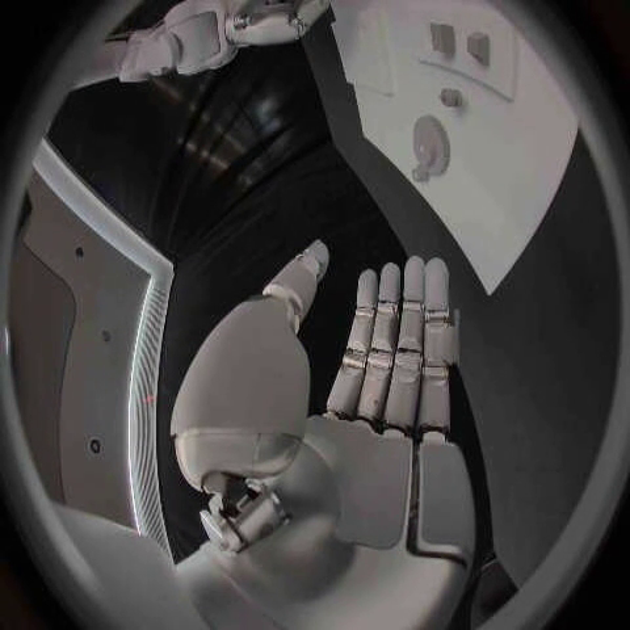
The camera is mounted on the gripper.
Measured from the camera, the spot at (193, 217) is 126.0 cm away.
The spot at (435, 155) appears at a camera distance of 13.1 cm.
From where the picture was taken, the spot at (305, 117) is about 98.5 cm away.
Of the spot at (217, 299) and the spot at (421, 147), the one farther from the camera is the spot at (217, 299).
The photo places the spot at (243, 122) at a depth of 90.7 cm.
